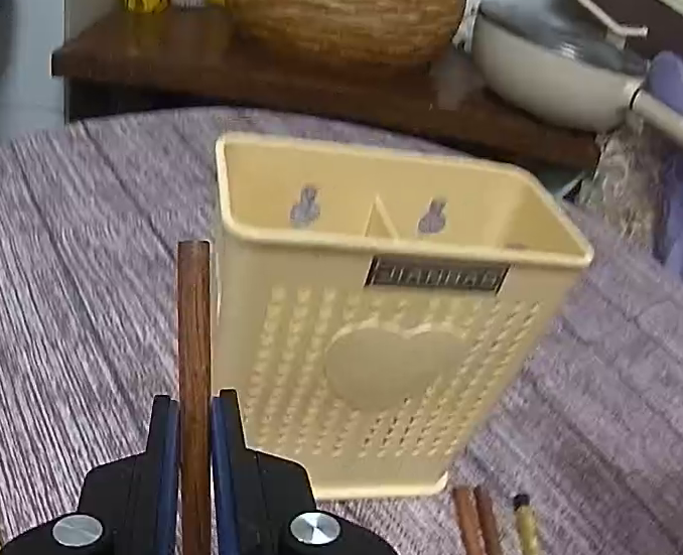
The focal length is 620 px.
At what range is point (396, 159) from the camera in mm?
261

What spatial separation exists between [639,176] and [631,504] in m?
0.656

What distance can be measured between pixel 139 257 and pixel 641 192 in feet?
2.503

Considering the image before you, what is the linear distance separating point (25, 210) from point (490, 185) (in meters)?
0.340

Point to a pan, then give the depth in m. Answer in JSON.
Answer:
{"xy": [565, 60], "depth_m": 0.766}

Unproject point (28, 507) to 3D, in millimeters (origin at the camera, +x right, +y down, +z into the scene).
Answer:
(-138, 108, 243)

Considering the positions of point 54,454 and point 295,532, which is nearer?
point 295,532

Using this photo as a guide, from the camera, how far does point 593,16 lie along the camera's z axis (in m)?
0.897

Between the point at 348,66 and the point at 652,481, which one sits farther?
the point at 348,66

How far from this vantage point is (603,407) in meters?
0.398

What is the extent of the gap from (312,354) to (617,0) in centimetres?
99.0

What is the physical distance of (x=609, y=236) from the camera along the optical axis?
2.004ft

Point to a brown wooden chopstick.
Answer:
(192, 322)

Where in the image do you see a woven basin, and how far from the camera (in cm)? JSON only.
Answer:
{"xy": [344, 10], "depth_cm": 75.6}

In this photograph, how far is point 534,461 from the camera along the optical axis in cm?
34.6

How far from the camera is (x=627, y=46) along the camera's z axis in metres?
0.867

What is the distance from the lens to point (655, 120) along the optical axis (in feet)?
2.513

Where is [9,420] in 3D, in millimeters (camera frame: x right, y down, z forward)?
(-167, 76, 278)

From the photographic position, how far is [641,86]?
789 millimetres

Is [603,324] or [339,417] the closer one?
[339,417]

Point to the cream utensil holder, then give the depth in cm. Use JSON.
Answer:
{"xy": [384, 342], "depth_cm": 22.8}
